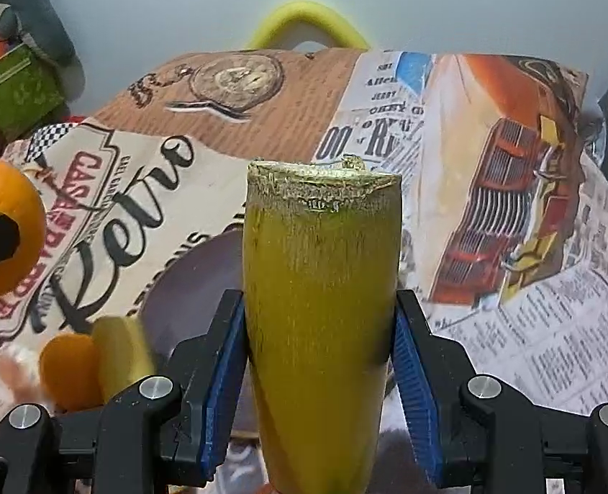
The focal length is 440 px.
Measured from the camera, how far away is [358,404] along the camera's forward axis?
4.19 inches

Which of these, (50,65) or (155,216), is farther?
(50,65)

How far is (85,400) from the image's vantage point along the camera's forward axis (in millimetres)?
251

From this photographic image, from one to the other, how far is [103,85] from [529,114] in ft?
5.027

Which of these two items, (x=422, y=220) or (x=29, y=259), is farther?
(x=422, y=220)

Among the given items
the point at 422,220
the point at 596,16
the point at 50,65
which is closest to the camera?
the point at 422,220

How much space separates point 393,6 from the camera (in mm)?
1137

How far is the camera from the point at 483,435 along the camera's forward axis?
7.0 cm

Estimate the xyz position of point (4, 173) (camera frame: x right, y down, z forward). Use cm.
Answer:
(-13.4, -2.9, 16.5)

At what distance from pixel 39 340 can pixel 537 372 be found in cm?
38.1

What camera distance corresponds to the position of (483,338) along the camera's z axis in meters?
0.286

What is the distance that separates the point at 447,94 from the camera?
0.478 meters

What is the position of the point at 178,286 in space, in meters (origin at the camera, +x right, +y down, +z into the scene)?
(-0.099, 0.032, 0.341)

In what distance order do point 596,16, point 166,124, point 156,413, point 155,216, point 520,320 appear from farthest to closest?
1. point 596,16
2. point 166,124
3. point 155,216
4. point 520,320
5. point 156,413

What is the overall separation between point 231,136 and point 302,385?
451 millimetres

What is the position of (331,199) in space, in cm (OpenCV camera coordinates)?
(0.6, -1.0, 9.2)

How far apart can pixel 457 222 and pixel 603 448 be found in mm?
324

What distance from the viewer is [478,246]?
345 mm

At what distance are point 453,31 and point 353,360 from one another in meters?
1.306

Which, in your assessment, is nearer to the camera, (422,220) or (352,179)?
(352,179)

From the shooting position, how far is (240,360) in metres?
0.105

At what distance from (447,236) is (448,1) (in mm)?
1048

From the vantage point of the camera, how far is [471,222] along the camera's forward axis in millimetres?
365
